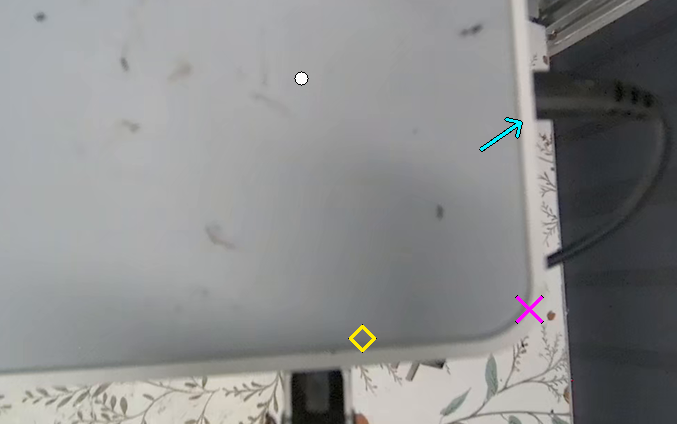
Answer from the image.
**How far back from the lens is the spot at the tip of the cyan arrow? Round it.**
0.08 m

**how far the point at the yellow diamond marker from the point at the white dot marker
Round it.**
0.04 m

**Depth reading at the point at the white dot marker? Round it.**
0.08 m

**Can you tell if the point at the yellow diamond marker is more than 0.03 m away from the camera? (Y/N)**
Y

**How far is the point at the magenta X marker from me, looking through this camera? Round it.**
0.08 m

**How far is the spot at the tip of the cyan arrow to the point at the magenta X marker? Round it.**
0.03 m

